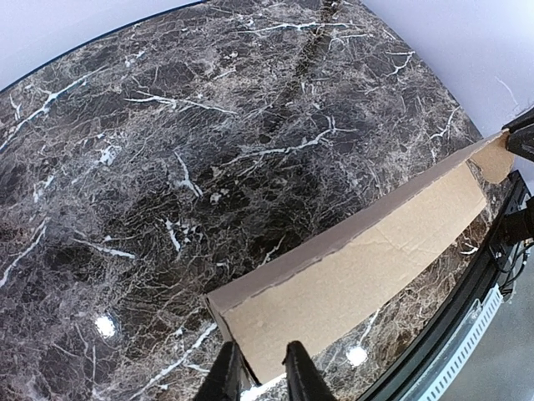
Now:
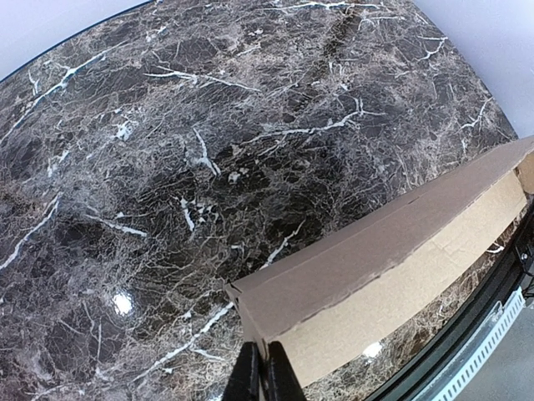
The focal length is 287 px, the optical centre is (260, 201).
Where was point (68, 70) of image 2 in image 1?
[50, 95]
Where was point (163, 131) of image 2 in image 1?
[145, 155]
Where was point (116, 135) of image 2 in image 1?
[100, 160]
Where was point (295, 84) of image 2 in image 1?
[270, 106]
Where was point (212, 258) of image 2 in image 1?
[199, 276]
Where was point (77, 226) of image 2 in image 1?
[65, 251]
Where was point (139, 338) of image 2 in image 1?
[133, 357]
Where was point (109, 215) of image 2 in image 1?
[97, 238]
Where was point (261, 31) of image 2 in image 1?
[236, 54]
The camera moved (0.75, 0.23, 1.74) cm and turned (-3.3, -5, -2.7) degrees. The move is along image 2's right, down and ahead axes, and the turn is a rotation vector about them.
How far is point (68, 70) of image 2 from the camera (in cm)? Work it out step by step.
Match in image 1: (50, 95)
Lens distortion: too large to triangulate
Estimated depth ≈ 35.0 cm
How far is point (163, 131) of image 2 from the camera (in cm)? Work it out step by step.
Match in image 1: (145, 155)
Lens distortion: too large to triangulate
Estimated depth ≈ 34.3 cm
